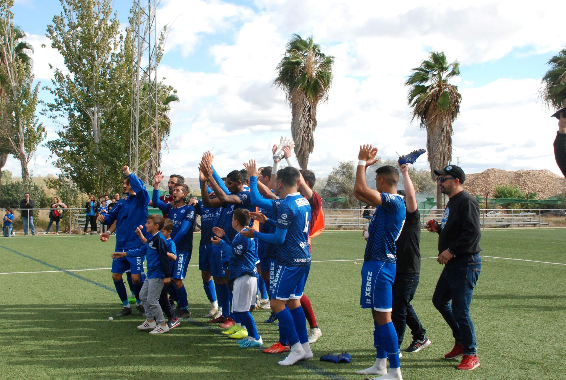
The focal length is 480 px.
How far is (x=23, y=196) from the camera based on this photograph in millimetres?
26871

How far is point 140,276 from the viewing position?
6.62 metres

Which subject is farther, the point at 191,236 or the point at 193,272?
the point at 193,272

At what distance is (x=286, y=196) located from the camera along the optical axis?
187 inches

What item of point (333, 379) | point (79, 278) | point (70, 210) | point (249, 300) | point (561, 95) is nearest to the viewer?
point (333, 379)

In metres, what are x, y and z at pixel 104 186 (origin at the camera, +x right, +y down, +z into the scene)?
(-10.07, -0.19, 26.64)

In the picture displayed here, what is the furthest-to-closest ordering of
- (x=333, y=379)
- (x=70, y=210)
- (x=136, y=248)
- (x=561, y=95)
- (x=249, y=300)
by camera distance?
(x=561, y=95) → (x=70, y=210) → (x=136, y=248) → (x=249, y=300) → (x=333, y=379)

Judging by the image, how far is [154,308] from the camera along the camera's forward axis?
5.74m

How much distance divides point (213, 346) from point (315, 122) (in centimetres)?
2065

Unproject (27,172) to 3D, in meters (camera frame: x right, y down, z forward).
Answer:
(-15.10, -1.02, 27.74)

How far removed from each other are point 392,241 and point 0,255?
12.8 metres

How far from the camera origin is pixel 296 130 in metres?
24.8

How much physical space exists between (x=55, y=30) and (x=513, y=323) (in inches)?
1065

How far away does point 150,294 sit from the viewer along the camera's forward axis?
5.75m

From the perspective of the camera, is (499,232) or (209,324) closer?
(209,324)

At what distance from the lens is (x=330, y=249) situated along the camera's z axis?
15934mm

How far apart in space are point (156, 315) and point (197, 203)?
174cm

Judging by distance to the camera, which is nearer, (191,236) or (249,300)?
(249,300)

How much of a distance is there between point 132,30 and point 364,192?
26132 mm

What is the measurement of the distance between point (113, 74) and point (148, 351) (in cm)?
2471

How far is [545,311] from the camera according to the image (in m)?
7.02

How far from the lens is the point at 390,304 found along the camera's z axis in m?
4.17

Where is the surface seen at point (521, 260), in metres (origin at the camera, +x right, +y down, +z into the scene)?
(6.51, 1.93, 13.23)
